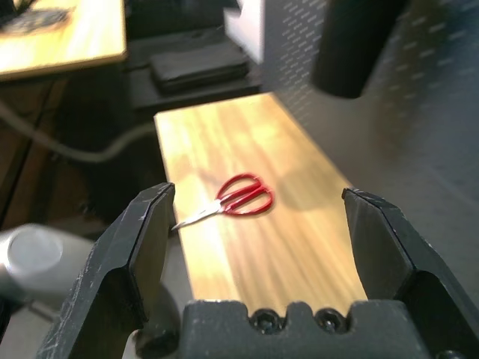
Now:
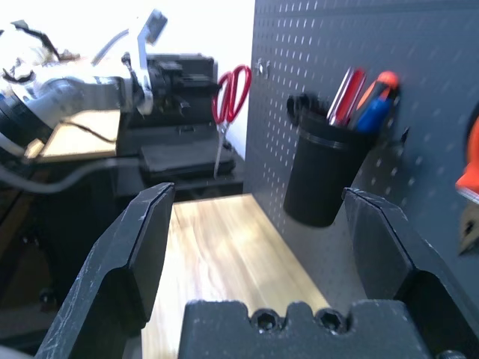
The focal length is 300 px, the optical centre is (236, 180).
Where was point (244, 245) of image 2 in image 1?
[266, 140]
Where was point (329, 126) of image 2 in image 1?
out of view
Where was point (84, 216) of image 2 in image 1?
[105, 129]
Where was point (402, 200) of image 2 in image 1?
[441, 60]
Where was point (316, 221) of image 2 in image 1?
[345, 93]
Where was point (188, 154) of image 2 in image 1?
[201, 59]
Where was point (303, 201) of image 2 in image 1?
[331, 69]
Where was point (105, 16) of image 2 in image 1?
out of view
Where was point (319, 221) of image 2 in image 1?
[347, 91]
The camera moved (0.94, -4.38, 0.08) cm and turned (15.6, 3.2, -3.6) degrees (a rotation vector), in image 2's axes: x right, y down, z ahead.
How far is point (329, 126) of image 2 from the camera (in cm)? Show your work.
Same point in image 1: out of view, so can't triangulate
Depth ≈ 27.5 cm
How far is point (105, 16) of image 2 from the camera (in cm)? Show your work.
Same point in image 1: out of view, so can't triangulate
Depth ≈ 183.6 cm
